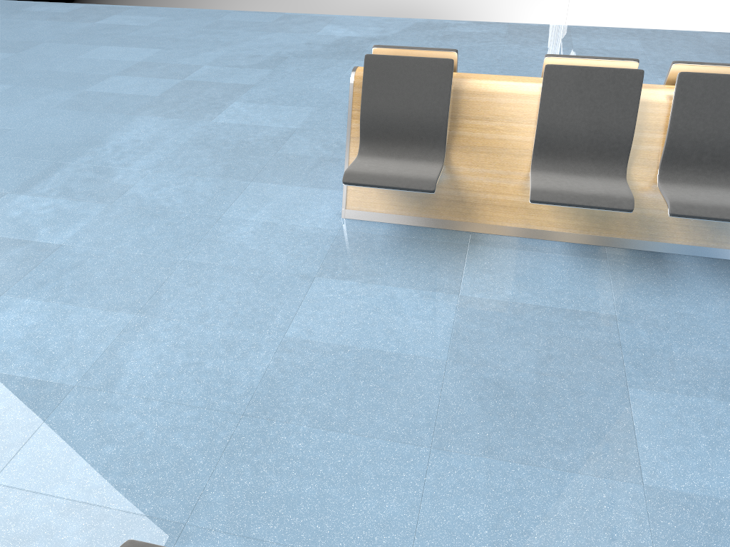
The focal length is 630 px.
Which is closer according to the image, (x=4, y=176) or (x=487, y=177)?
(x=487, y=177)

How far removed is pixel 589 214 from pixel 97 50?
584 centimetres

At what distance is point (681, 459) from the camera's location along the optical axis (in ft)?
7.46

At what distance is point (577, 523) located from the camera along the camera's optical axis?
81.1 inches

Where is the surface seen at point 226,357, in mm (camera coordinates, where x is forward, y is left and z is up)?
(2747, 603, -364)

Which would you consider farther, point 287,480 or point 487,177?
point 487,177

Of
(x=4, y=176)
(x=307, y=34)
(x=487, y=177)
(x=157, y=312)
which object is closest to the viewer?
(x=157, y=312)

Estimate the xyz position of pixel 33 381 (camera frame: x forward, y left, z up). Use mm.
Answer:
(2630, 1380, -449)

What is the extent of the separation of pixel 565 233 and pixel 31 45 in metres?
6.53

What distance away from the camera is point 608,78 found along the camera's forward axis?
3238 mm

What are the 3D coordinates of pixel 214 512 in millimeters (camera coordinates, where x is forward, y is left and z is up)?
(2105, 500, -796)

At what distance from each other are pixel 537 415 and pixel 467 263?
110 cm

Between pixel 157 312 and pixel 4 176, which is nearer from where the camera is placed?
pixel 157 312

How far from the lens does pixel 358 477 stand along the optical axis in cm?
222

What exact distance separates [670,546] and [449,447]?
77 cm

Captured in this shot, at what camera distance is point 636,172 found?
3.37 metres

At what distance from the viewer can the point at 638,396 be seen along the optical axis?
2538 millimetres

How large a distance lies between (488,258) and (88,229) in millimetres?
2299

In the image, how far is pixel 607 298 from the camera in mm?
3087

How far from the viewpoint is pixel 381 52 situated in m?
3.64

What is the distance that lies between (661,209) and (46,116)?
472 centimetres

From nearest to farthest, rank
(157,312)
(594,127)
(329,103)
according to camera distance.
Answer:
(157,312), (594,127), (329,103)

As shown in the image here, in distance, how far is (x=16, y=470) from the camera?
88.7 inches
